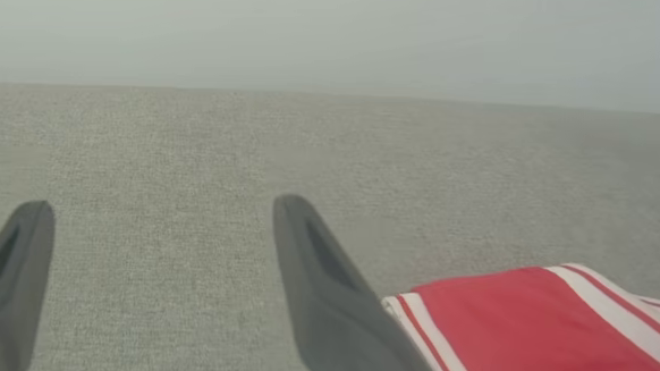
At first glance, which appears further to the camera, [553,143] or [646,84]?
[646,84]

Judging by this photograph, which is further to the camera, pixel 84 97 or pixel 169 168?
pixel 84 97

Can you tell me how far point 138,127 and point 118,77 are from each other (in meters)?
0.263

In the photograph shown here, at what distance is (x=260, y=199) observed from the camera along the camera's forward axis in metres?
0.320

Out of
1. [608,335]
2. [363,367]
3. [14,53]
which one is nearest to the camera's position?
[363,367]

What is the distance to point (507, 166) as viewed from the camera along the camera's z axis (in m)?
0.411

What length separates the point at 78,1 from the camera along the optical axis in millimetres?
536

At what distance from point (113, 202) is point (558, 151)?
320mm

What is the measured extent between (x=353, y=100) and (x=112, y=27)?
0.280m

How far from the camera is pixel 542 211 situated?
1.209ft

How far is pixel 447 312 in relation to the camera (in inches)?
10.25

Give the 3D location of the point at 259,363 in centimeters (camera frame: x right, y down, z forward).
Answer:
(-3.0, 7.4, 23.1)

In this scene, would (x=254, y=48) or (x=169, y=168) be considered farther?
(x=254, y=48)

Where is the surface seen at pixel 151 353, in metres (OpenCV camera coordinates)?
(-0.073, 0.070, 0.221)

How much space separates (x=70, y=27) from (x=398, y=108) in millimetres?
353

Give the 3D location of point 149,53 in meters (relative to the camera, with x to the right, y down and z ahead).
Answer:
(-0.199, -0.148, 0.589)

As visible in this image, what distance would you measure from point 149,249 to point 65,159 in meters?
0.099

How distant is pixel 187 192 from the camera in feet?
1.024

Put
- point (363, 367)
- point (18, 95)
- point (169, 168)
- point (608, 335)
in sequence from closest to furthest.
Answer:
point (363, 367) < point (608, 335) < point (169, 168) < point (18, 95)

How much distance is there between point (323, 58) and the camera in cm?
64.8

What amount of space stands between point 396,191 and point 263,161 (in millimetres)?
82

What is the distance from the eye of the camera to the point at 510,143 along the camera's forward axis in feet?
1.448

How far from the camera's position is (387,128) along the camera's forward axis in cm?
43.5
